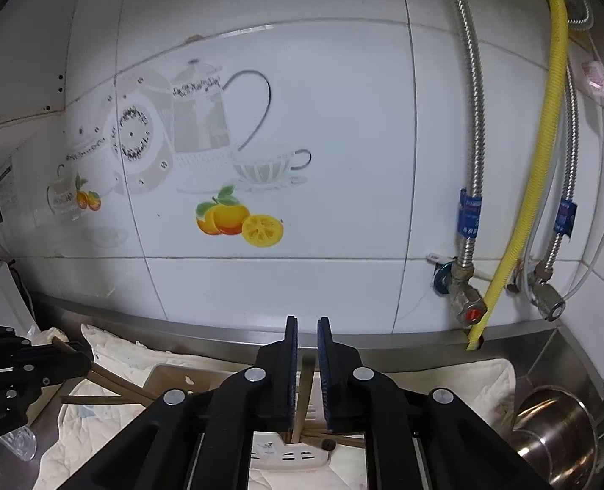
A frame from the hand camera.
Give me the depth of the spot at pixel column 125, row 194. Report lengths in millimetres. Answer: The spot at pixel column 125, row 194 sits about 273 millimetres away.
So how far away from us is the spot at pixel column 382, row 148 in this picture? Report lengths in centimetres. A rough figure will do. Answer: Approximately 23 centimetres.
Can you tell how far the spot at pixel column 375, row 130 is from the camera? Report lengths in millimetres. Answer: I'd estimate 219 millimetres.
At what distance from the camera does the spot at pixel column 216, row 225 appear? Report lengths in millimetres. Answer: About 279 millimetres.
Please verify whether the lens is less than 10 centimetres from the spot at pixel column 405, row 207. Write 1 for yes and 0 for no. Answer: 0
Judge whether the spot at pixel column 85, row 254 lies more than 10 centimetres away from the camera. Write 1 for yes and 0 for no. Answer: 1
